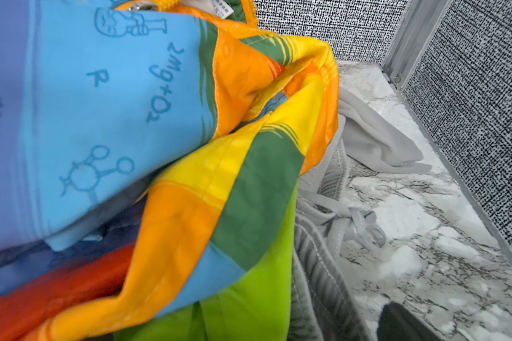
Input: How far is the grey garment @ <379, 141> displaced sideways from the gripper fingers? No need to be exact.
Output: right: 13 centimetres
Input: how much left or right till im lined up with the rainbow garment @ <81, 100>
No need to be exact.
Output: left: 5 centimetres
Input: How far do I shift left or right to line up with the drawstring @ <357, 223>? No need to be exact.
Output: right: 7 centimetres
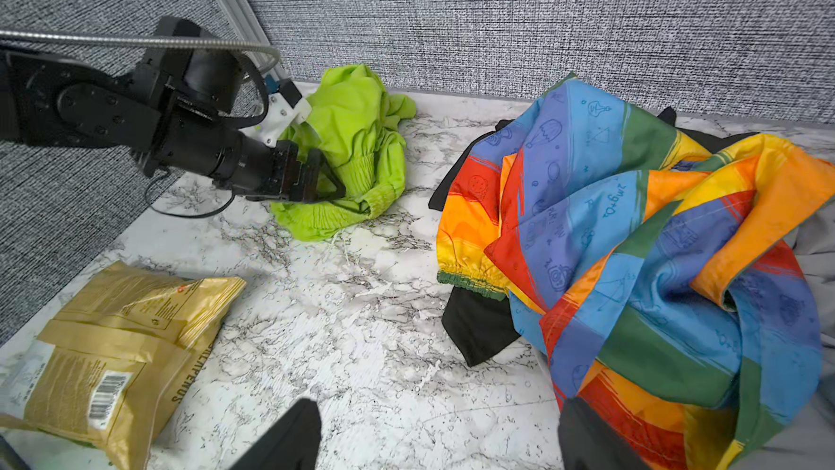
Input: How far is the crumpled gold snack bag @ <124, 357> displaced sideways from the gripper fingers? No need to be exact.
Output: left: 32 centimetres
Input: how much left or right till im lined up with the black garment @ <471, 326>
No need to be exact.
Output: right: 4 centimetres
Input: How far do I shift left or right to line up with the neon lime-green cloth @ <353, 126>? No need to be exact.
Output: left: 12 centimetres
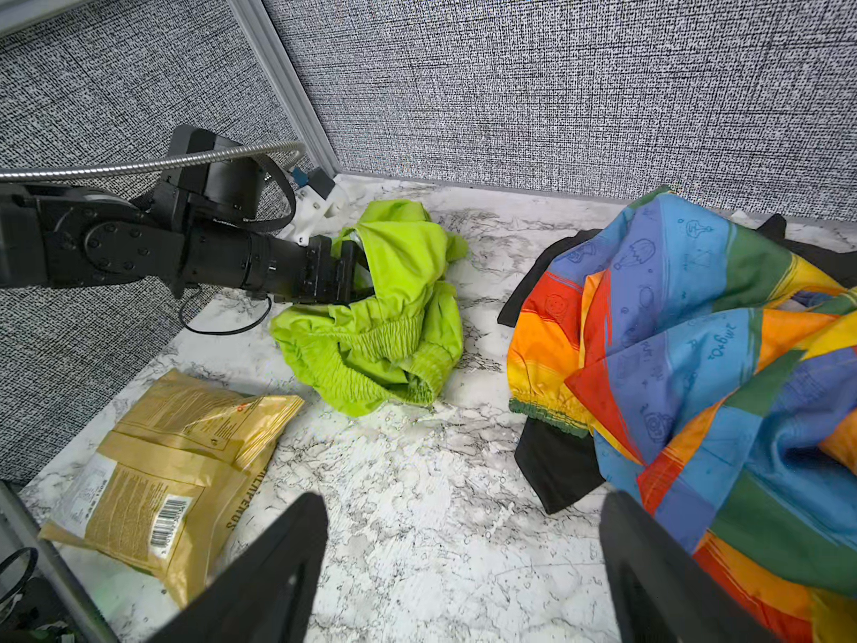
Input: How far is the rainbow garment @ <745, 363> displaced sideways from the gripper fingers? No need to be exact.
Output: right: 19 centimetres
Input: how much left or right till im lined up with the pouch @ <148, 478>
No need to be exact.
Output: left: 30 centimetres
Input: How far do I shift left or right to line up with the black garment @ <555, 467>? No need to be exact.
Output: right: 9 centimetres
